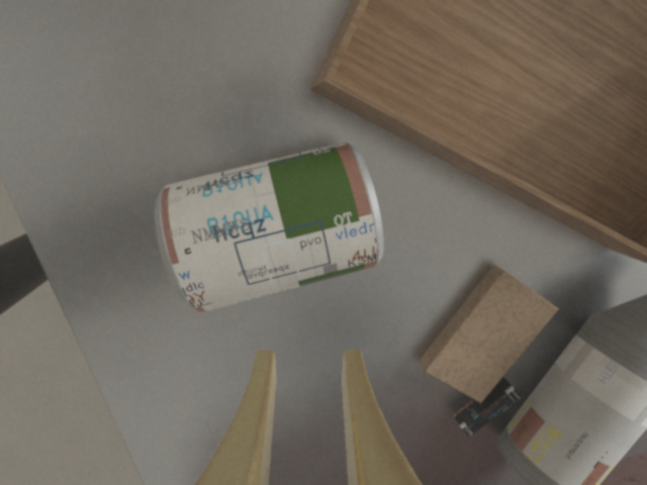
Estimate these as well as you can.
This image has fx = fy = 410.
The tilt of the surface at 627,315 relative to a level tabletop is 88°.
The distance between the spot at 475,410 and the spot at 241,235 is 25.0 centimeters.
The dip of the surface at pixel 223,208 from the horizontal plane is 38°.
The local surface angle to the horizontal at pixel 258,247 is 2°.
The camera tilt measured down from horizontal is 72°.
